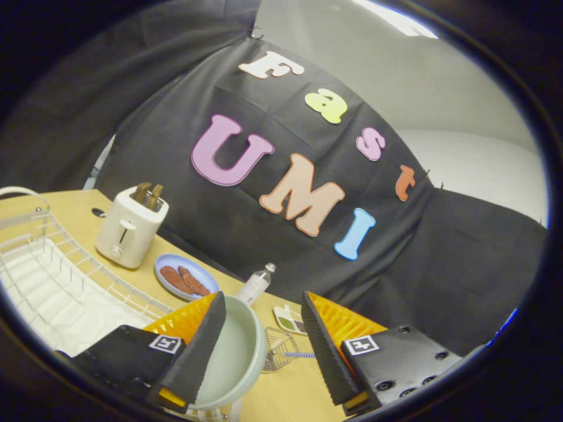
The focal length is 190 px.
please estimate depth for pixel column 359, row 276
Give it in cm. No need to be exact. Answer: ~100 cm
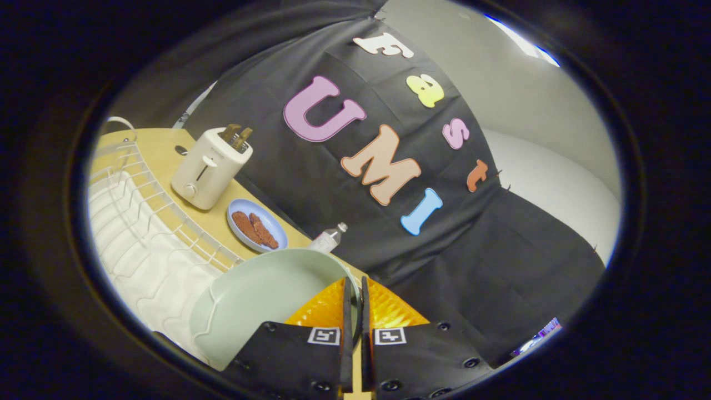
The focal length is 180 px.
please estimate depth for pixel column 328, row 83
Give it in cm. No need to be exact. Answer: ~61 cm
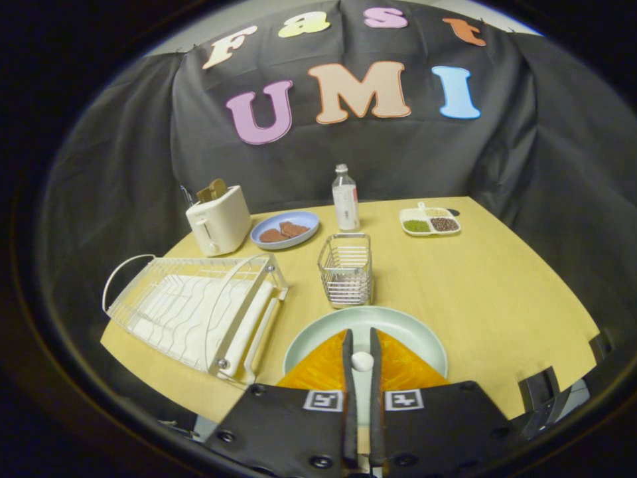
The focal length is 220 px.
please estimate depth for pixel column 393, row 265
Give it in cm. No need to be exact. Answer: ~43 cm
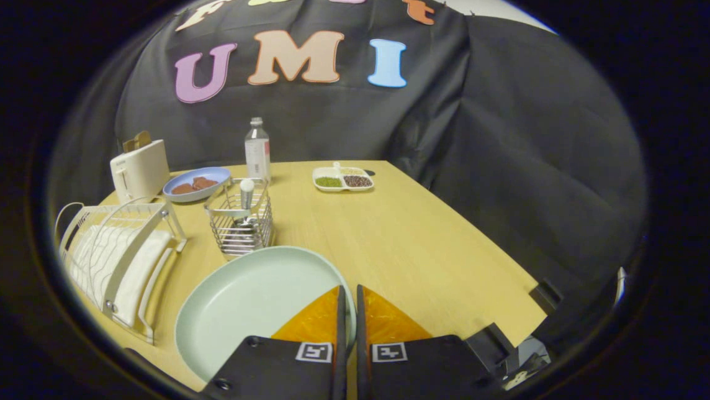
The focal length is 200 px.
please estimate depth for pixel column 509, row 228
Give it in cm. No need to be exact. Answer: ~66 cm
